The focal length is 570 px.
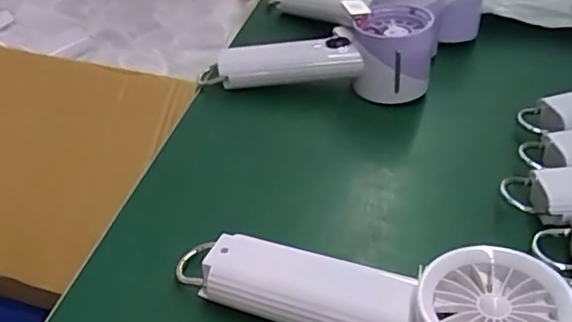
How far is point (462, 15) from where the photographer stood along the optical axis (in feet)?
1.86

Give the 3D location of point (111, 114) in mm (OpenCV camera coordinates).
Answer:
(-164, -43, 535)

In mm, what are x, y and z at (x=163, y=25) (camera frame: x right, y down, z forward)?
(-177, -192, 823)

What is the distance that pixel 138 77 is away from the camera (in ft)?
1.73

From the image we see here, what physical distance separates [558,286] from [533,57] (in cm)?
37.3

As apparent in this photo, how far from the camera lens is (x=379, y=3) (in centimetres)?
51.6

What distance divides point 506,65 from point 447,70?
59mm

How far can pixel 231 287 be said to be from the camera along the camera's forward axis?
0.957 feet

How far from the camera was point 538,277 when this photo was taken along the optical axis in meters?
0.25

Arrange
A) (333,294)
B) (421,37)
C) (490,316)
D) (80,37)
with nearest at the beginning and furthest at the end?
(490,316) → (333,294) → (421,37) → (80,37)

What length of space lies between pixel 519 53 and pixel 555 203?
25.1cm

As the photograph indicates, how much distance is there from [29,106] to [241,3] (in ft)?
1.47

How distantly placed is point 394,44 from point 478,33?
199mm

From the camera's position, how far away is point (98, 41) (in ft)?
2.57

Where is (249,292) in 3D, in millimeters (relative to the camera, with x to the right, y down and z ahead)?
(-19, 67, 287)

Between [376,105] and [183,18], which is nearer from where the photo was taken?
[376,105]

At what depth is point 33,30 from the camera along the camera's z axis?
30.48 inches

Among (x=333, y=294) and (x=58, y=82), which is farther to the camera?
(x=58, y=82)

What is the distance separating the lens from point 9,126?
0.56 metres

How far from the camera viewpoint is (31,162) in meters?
0.56

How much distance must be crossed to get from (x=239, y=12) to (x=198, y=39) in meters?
0.15

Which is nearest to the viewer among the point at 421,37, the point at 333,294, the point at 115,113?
the point at 333,294

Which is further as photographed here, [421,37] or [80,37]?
[80,37]
